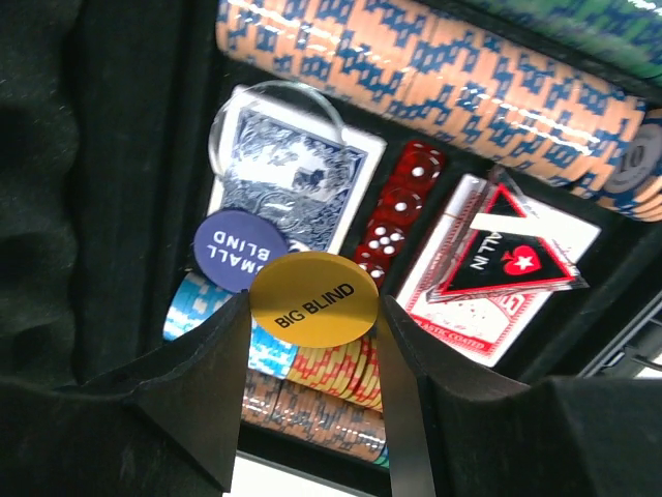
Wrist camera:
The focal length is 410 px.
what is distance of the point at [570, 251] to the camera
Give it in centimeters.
Somewhere near 18.1 cm.
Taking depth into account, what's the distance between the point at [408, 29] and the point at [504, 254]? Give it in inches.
Roughly 3.9 in.
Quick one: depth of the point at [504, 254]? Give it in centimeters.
It's about 17.7 cm away.
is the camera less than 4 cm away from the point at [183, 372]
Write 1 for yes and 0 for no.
0
